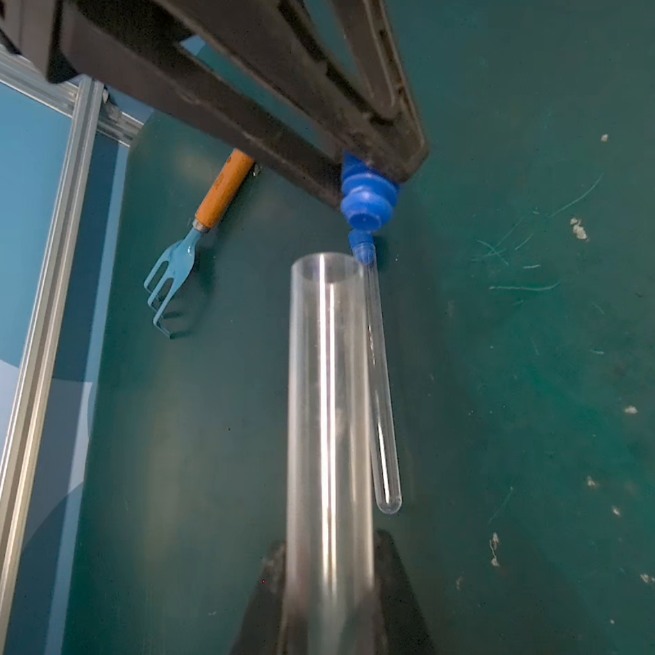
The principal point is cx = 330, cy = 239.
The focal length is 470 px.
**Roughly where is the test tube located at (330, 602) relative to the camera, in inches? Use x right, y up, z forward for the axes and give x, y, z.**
0.0, -1.8, 2.9

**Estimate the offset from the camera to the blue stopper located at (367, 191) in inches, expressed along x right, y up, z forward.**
0.4, 0.7, 4.2

